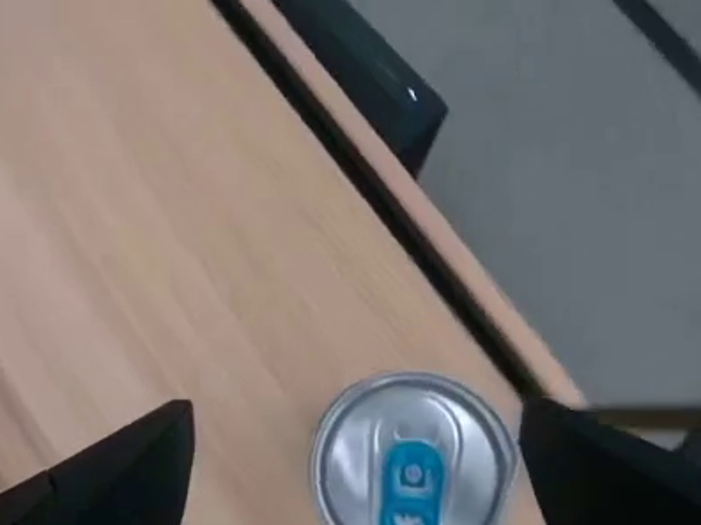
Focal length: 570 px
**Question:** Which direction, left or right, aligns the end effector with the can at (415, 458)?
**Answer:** right

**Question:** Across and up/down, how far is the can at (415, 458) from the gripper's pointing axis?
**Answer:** 0.017m to the right, 0.030m down

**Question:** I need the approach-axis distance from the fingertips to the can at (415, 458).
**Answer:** ~0.030m

